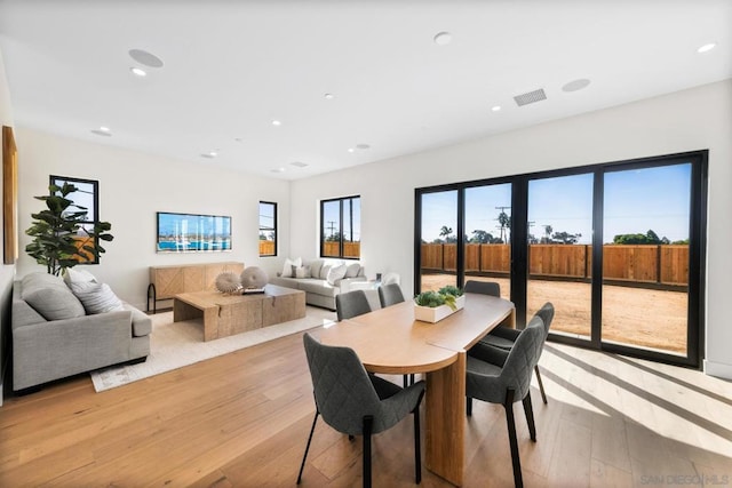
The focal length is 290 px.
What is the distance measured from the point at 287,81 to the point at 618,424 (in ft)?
13.2

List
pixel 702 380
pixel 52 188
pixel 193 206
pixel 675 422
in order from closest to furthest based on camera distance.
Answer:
pixel 675 422
pixel 702 380
pixel 52 188
pixel 193 206

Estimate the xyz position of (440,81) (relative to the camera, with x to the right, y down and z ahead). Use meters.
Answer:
(0.74, -1.61, 2.84)

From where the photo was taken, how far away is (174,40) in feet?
7.39

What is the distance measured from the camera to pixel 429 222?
5.07 meters

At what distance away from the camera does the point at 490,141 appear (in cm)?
429

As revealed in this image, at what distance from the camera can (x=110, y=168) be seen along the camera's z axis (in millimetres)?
4898

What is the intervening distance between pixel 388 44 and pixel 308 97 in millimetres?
1212

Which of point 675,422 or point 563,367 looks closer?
point 675,422

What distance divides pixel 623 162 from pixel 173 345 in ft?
19.0

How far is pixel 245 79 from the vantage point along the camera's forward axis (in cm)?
281

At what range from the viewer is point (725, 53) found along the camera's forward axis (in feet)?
7.86

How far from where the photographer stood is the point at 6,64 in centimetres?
259

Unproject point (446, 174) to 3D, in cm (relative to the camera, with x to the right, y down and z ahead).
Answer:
(135, -117, 479)

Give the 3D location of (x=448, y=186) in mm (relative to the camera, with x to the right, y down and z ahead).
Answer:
(1385, -955, 4773)

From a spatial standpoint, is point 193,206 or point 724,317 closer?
point 724,317

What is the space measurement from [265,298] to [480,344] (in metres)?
3.15

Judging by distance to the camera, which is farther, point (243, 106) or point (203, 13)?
point (243, 106)

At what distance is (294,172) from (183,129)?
8.83ft

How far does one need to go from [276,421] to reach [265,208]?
588cm

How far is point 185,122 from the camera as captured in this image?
3875mm

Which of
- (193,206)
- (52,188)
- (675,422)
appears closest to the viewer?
(675,422)

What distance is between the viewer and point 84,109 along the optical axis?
347cm
